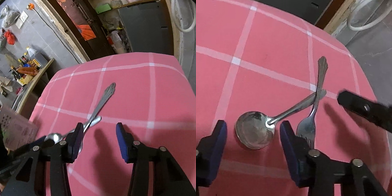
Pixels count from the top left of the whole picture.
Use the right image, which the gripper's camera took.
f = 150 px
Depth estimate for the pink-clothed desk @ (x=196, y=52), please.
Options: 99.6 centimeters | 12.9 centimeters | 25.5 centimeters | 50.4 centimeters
12.9 centimeters
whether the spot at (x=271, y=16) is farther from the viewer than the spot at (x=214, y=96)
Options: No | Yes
Yes
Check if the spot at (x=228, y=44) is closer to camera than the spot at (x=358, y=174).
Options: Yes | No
No
